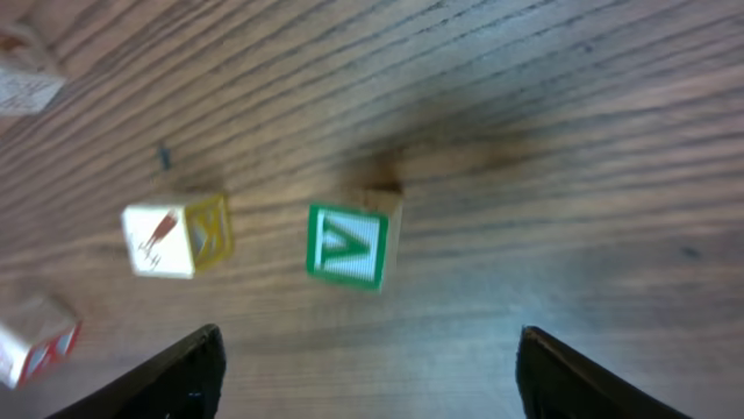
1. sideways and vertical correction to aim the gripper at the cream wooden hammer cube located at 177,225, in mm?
left 78 mm, up 1 mm
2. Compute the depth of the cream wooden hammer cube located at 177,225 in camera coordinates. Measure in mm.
approx. 153 mm
